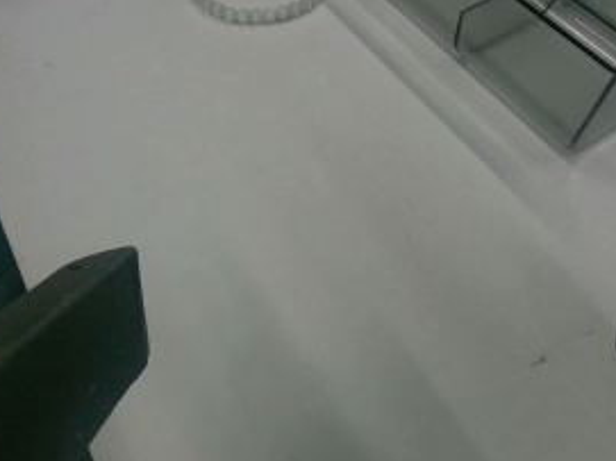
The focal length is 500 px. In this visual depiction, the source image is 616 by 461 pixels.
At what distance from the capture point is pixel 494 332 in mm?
146

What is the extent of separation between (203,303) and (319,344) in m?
0.04

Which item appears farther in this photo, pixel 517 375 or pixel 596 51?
pixel 596 51

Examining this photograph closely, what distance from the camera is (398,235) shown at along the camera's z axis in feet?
0.54

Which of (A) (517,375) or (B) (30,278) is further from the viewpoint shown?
(B) (30,278)

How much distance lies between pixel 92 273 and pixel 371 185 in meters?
0.11

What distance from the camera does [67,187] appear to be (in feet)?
0.60

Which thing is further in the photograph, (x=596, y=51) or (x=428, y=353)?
(x=596, y=51)

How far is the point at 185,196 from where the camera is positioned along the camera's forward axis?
178 millimetres

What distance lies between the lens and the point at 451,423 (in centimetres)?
13.5

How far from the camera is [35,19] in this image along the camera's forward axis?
231 mm

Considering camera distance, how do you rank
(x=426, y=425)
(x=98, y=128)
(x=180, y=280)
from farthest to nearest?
(x=98, y=128), (x=180, y=280), (x=426, y=425)

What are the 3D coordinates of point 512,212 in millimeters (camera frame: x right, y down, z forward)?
(71, -6, 166)

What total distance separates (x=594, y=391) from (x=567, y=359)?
0.43 inches

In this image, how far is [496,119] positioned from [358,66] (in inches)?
2.36

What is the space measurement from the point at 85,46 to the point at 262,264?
0.442ft

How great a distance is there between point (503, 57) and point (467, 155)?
0.128 feet

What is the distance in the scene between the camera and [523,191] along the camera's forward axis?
169 mm

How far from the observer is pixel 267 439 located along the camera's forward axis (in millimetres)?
137

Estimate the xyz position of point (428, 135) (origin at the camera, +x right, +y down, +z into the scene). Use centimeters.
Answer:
(4.6, -3.6, 18.4)

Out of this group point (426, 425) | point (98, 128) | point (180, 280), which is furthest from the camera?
point (98, 128)

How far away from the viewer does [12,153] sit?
19.3cm

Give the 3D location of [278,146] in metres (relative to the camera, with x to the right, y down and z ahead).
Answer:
(-0.011, -0.031, 0.186)
